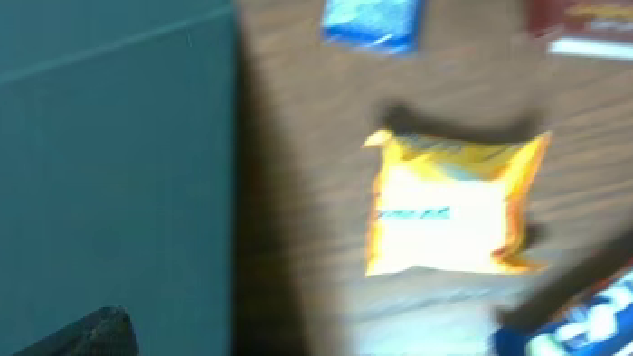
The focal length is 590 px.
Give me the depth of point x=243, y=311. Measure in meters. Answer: 0.287 meters
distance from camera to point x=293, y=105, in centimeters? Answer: 27.5 centimeters
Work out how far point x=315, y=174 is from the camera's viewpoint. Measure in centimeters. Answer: 27.2 centimeters
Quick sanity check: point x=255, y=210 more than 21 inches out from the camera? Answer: no
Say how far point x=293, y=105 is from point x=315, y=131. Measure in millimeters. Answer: 16 millimeters
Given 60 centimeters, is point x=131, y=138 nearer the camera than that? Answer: yes
